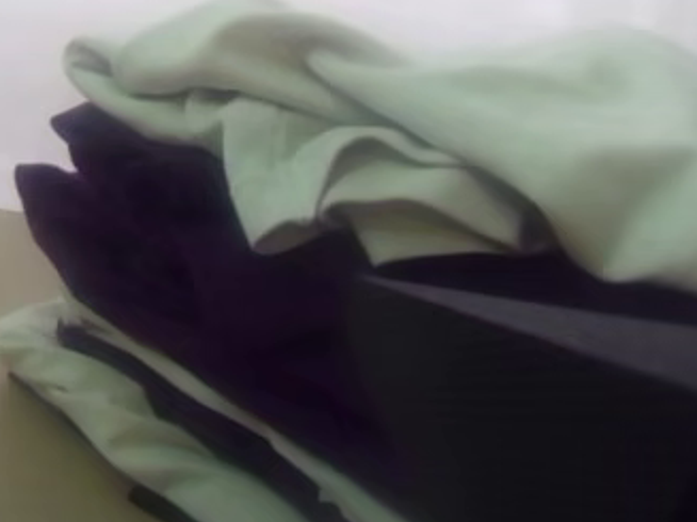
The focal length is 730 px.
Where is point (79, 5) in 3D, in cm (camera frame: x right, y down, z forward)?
(-23.3, -22.5, 58.5)

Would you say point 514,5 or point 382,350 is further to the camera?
point 514,5

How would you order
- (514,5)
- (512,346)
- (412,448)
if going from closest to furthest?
(512,346), (412,448), (514,5)

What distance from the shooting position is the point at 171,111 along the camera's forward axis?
272 mm

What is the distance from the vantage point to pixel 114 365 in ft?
0.977

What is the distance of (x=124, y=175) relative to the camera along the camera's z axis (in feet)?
0.899

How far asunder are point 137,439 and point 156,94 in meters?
0.138

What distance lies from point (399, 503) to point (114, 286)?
0.465 ft

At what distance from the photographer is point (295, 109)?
0.255 m

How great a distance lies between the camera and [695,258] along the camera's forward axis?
0.187 m

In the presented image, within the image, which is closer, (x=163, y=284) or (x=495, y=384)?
(x=495, y=384)

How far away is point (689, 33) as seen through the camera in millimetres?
707

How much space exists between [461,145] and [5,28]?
0.531 meters

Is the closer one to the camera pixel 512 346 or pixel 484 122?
pixel 512 346

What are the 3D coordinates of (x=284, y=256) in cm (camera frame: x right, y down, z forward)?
(-2.0, -0.1, 23.2)

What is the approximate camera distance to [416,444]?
99 millimetres

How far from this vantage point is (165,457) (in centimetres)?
27.4

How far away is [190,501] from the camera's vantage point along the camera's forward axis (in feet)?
0.873

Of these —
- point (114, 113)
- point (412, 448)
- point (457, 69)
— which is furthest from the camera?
point (114, 113)

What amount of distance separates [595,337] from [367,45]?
0.643 ft

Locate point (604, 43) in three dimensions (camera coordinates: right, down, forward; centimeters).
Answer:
(10.0, -7.5, 25.7)

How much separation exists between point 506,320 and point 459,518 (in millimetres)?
28

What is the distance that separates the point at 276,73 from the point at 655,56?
0.480ft
